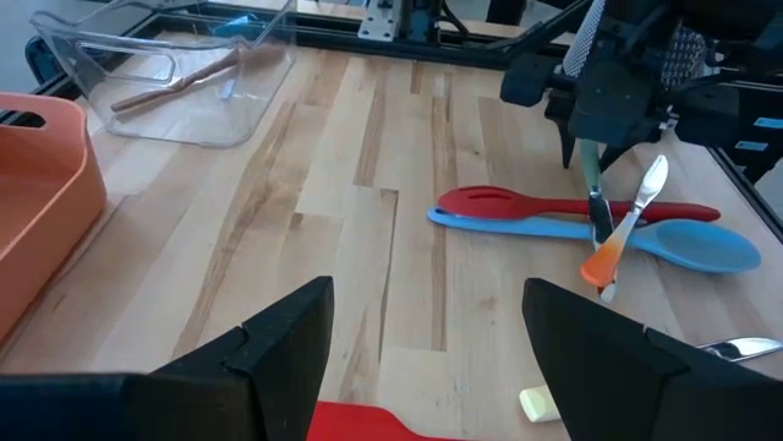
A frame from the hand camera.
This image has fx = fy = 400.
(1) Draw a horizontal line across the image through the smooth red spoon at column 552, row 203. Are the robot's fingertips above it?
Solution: no
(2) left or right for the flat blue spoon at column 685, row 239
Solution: right
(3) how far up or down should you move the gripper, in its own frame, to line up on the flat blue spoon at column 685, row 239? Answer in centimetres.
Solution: 7.3 cm down
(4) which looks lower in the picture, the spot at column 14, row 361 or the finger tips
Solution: the spot at column 14, row 361
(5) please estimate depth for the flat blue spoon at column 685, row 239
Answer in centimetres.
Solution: 34.1 cm
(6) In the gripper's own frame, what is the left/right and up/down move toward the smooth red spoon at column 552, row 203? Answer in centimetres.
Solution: 13.0 cm to the right, then 4.8 cm down
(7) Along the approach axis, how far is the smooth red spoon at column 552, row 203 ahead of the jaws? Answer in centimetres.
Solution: 24.3 cm
